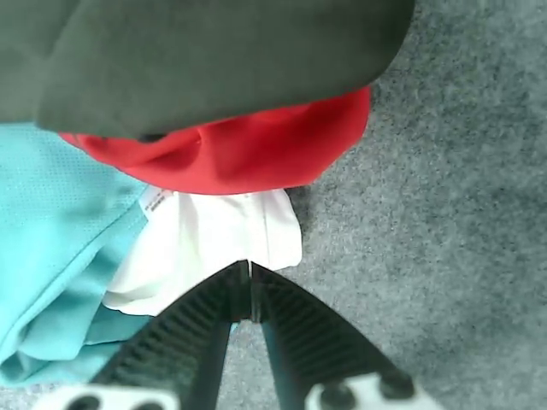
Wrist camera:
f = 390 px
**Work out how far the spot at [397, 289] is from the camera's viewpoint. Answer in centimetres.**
About 23.3 centimetres

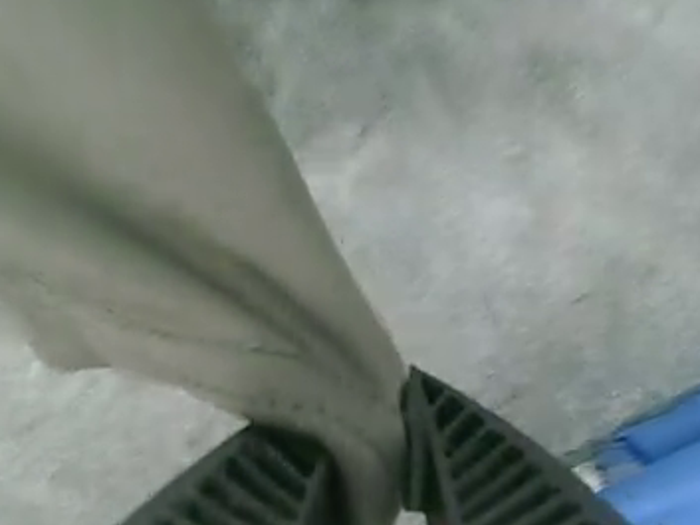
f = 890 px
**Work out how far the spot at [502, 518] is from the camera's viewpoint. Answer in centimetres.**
About 10.2 centimetres

